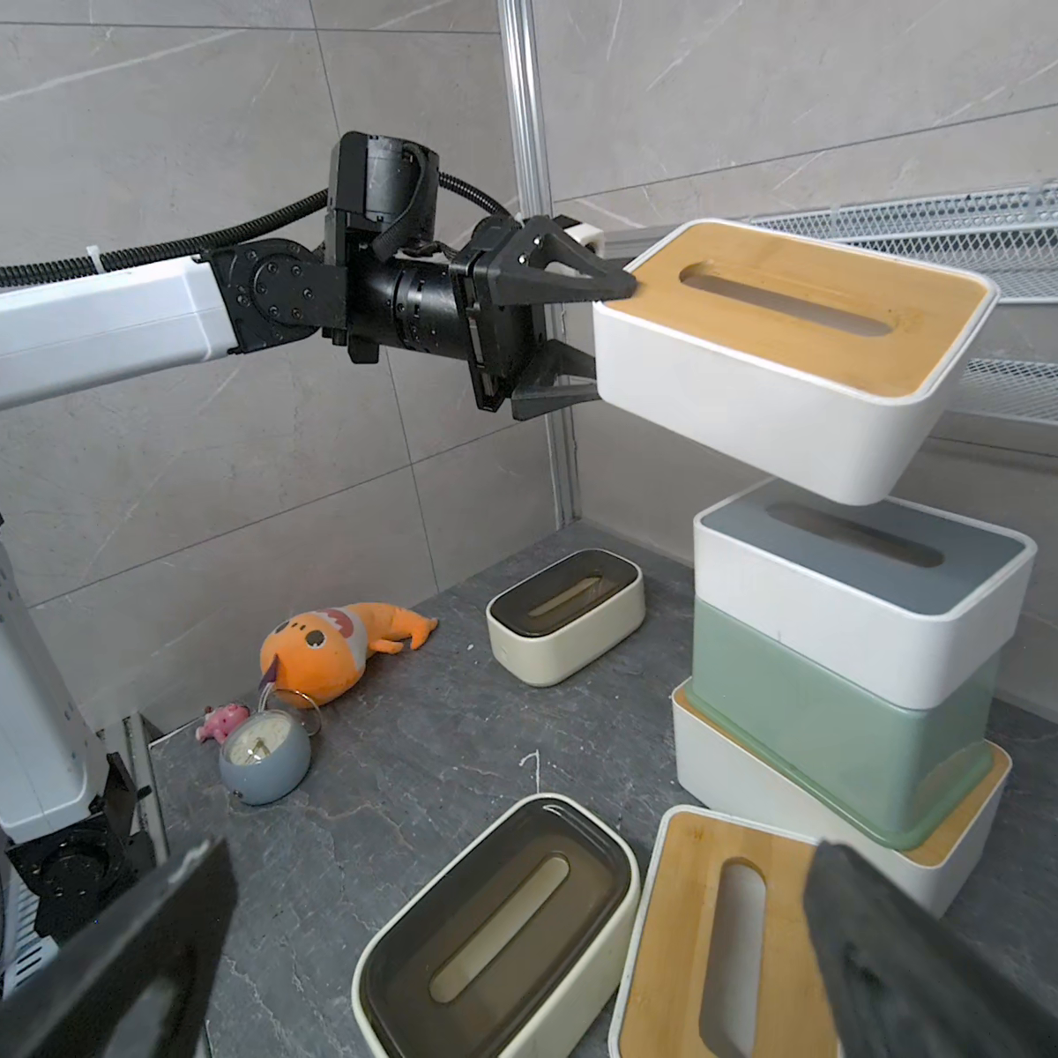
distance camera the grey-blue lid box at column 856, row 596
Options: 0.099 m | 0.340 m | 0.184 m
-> 0.340 m
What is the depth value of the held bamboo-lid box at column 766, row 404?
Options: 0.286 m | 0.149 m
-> 0.286 m
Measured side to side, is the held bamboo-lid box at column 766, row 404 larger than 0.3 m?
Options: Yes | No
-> No
